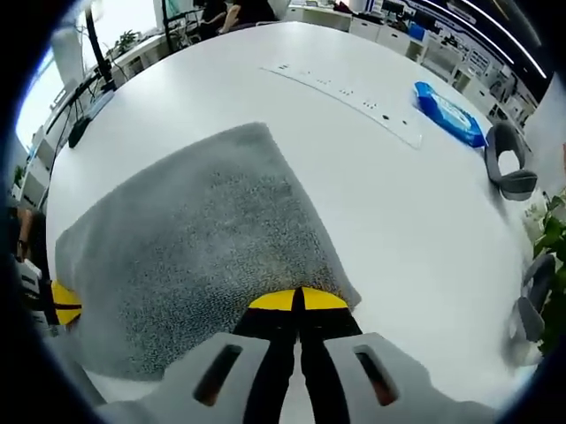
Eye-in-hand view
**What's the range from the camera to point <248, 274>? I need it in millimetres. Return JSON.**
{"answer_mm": 113}

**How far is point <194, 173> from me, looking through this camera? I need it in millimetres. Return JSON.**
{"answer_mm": 147}

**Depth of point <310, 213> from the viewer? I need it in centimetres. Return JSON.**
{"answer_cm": 13.9}

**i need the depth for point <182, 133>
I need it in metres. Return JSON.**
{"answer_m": 0.186}

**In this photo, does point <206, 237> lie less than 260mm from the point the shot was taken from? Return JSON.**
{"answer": true}

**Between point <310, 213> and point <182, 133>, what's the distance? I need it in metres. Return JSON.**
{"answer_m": 0.179}

